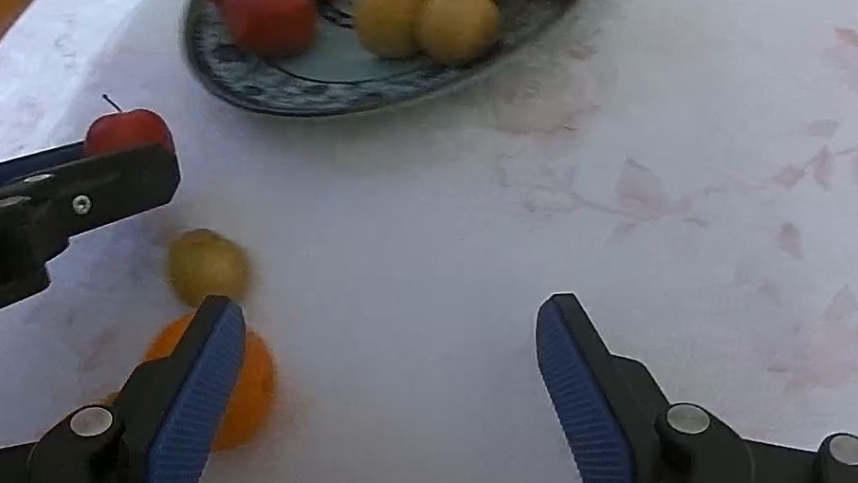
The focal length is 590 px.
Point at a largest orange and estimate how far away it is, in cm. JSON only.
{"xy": [252, 397], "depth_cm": 13.1}
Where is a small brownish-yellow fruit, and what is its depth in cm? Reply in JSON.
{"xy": [458, 20], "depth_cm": 16.8}
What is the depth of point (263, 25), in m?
0.199
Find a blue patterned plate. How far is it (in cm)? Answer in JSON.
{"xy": [337, 80], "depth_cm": 19.9}
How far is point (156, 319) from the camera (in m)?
0.171
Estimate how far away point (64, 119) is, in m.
0.255
